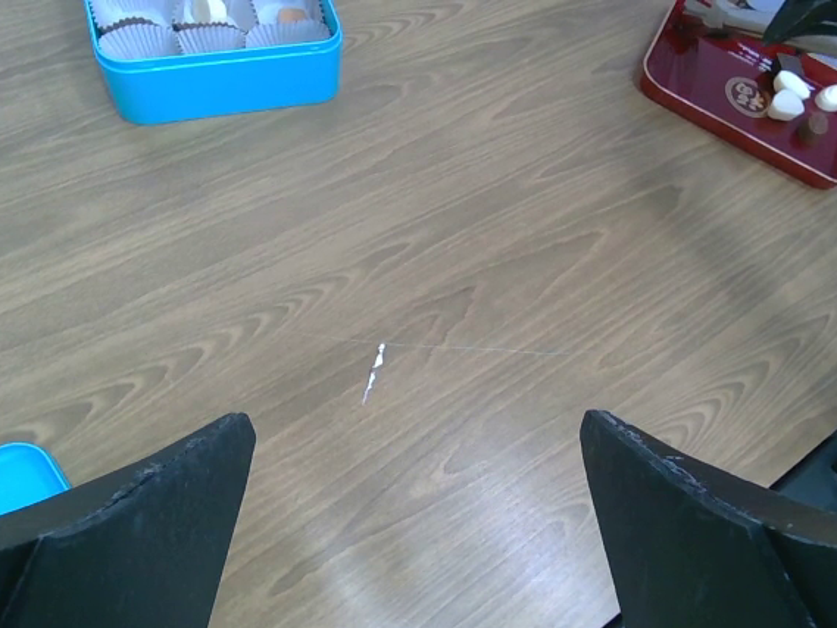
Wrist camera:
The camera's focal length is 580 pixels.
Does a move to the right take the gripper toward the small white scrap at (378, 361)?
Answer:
No
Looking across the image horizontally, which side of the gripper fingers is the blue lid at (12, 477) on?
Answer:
Left
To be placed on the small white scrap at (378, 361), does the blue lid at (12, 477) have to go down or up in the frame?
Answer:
Up
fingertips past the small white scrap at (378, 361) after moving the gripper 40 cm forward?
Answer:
Yes
